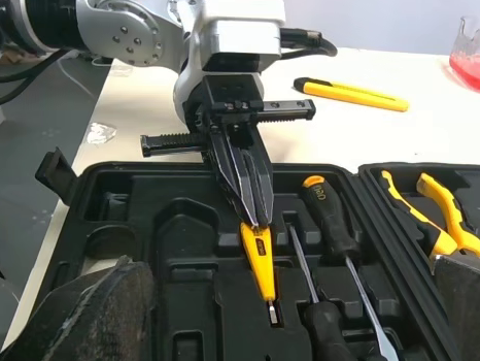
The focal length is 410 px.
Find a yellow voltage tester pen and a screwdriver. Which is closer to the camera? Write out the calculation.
Yellow voltage tester pen: pixel (307, 86), depth ≈ 51.5 cm
Screwdriver: pixel (319, 195), depth ≈ 28.5 cm
Depths: 28.5 < 51.5
Answer: screwdriver
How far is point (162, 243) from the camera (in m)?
0.253
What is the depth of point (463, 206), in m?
0.294
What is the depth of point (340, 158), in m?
0.392
